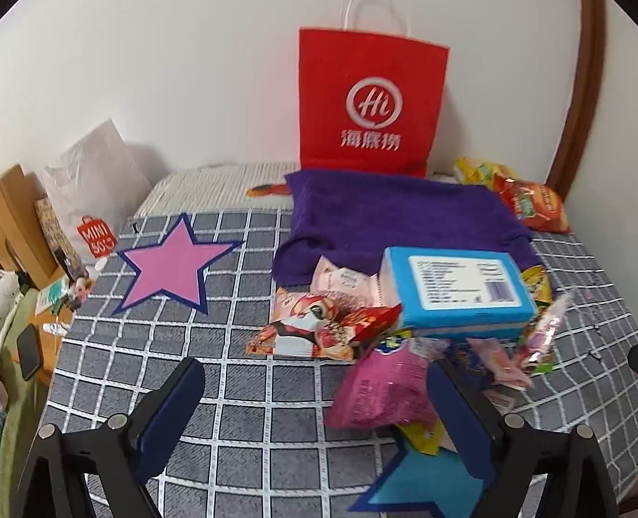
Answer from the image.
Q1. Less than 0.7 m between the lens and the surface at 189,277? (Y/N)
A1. Y

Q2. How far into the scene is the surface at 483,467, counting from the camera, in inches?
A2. Roughly 2.1 in from the viewpoint.

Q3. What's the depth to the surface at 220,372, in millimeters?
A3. 234 mm, roughly.

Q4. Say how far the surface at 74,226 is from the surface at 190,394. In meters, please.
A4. Estimated: 0.579 m.

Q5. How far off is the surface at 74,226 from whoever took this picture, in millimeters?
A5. It's roughly 427 mm from the lens.

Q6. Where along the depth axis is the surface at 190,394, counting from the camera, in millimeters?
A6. Approximately 87 mm.

